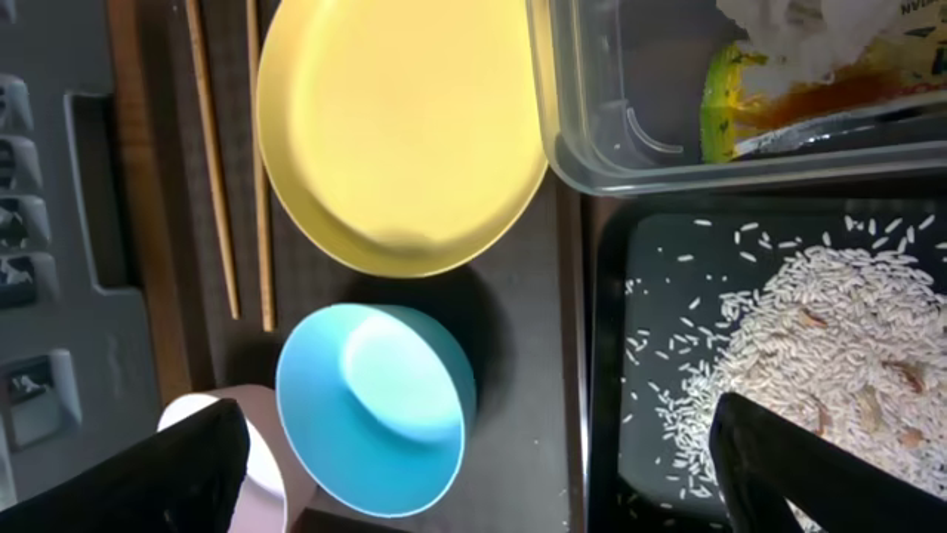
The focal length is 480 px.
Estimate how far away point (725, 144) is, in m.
0.196
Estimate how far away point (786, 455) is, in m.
0.075
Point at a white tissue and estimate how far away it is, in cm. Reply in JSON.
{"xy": [814, 34], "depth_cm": 15.9}
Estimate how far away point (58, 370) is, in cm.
34.4
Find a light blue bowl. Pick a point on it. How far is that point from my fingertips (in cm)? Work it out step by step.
Where the fingertips would meet: pixel (468, 440), depth ≈ 9.5 cm
Light blue bowl: pixel (376, 393), depth ≈ 30.9 cm
Forward = object depth - fingertip depth = 30.9 - 9.5 = 21.4 cm
Right of the fingertips ≈ -5.9 cm
Down from the fingertips ≈ 4.8 cm
Total distance = sqrt(forward^2 + right^2 + down^2) = sqrt(21.4^2 + (-5.9)^2 + 4.8^2) = 22.7 cm
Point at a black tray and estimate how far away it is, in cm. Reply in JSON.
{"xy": [793, 216], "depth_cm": 20.8}
